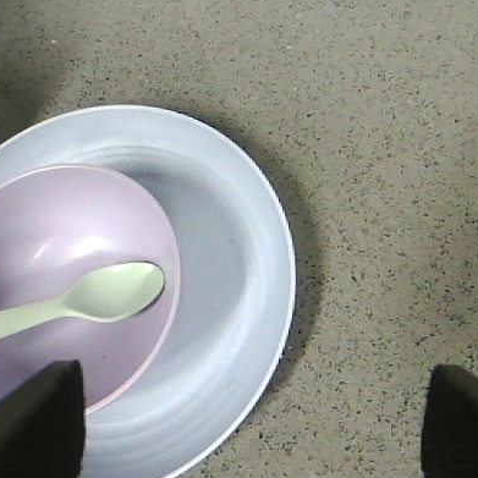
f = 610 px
[request] What direction, left or right, puts the gripper in line with the bowl at column 56, row 223?
[reply] left
[request] What direction, left or right, puts the gripper in line with the small pale mint-green plastic spoon?
[reply] left
[request] find the forward offset of the bowl at column 56, row 223 from the fingertips along the tool axis
[reply] 23.4 centimeters
[request] What distance along the pointing axis separates the jaws from the small pale mint-green plastic spoon?
[reply] 20.1 centimeters
